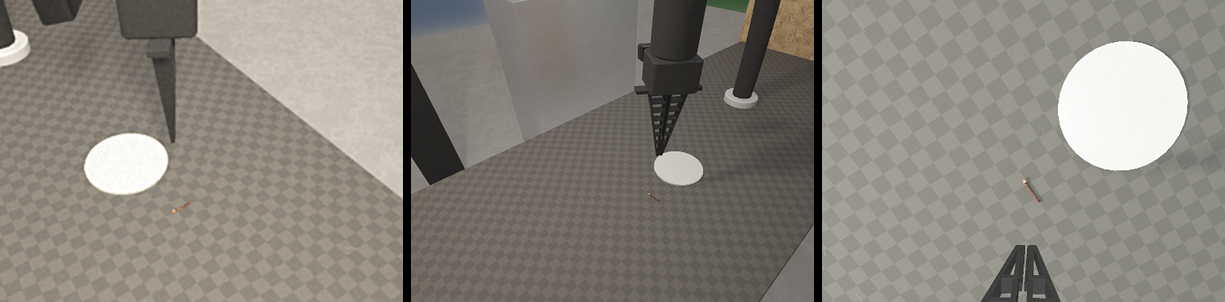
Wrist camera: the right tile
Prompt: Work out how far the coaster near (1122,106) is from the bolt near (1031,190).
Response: 10.5cm

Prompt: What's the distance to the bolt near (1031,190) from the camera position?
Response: 25.0cm

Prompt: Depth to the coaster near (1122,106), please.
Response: 23.0cm

